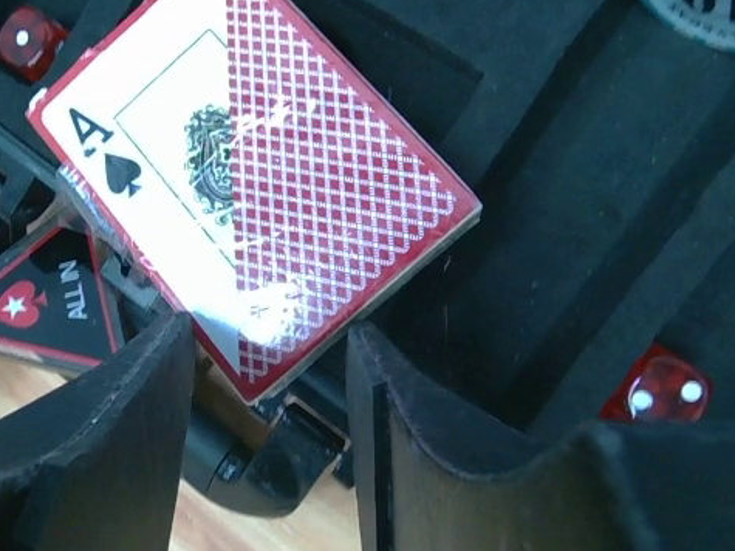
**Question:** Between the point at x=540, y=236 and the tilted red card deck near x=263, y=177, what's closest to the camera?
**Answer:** the tilted red card deck near x=263, y=177

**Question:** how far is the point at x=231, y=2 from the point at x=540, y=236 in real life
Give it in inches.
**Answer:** 3.8 inches

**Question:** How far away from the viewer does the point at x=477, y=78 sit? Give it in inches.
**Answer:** 6.4 inches

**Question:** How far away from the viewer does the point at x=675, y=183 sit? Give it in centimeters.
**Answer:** 17.2 centimeters

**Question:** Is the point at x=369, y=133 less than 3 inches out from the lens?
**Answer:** nope

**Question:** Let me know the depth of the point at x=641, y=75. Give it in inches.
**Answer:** 6.9 inches

